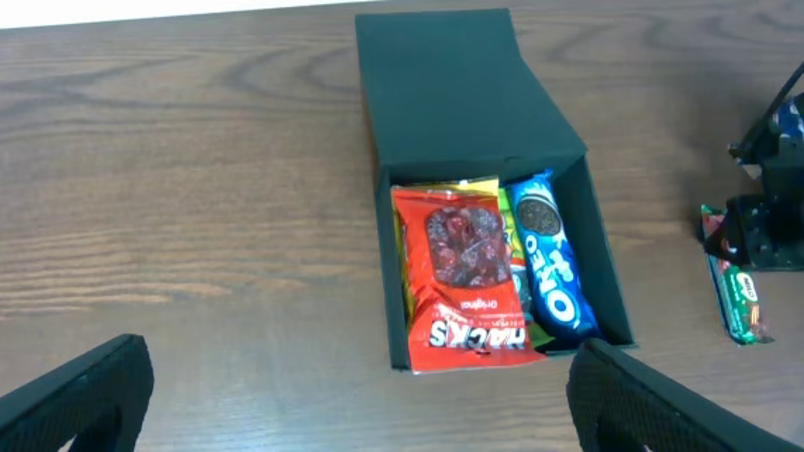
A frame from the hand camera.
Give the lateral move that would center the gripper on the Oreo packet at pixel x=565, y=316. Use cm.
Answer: right by 19.3 cm
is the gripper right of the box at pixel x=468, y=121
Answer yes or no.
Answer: no
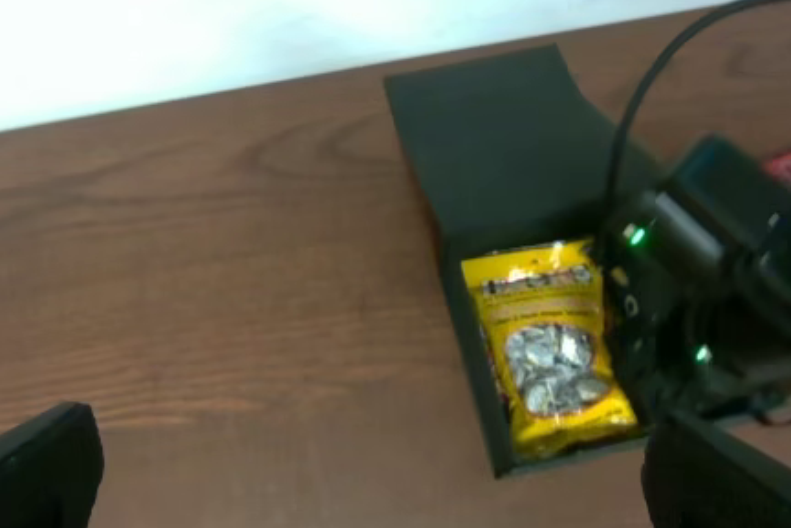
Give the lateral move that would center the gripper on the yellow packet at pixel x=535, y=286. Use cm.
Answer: right by 13.1 cm
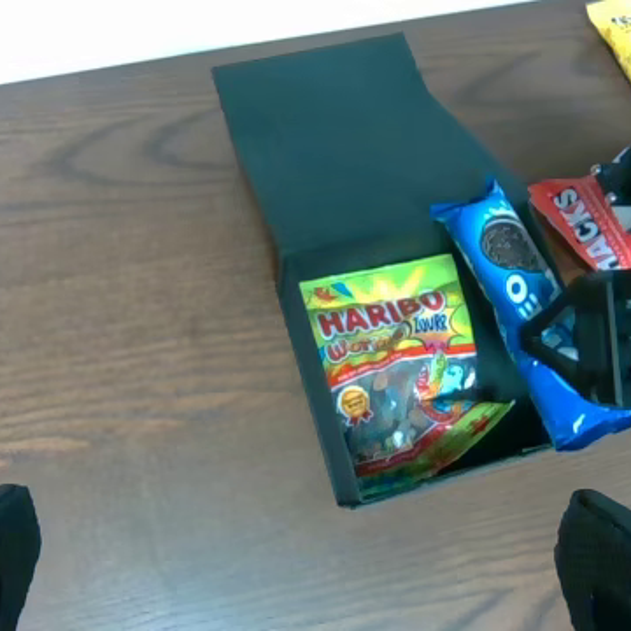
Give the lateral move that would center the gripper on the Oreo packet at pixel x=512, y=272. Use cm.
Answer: right by 14.2 cm
